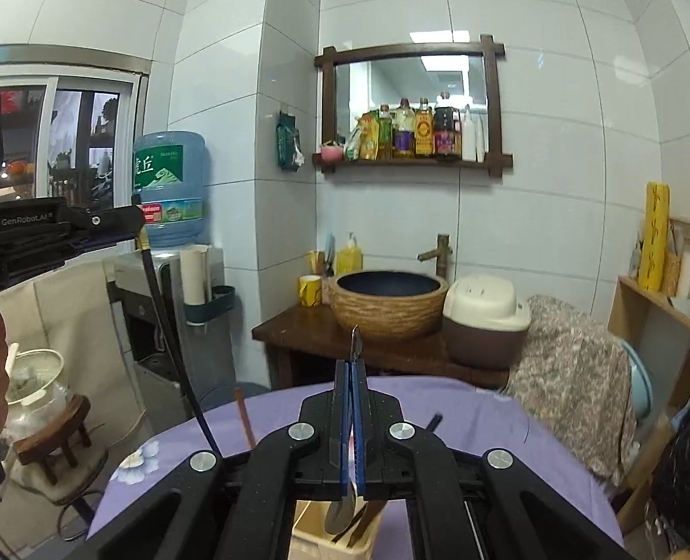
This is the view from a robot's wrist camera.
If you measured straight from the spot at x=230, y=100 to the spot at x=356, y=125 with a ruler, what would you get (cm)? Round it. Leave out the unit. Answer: 48
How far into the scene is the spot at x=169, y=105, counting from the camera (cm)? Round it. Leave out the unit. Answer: 104
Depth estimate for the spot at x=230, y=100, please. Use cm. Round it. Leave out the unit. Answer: 92
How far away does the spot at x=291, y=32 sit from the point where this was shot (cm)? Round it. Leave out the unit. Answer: 96
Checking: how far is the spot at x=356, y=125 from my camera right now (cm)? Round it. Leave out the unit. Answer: 112
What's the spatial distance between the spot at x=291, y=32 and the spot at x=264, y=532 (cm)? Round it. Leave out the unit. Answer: 140
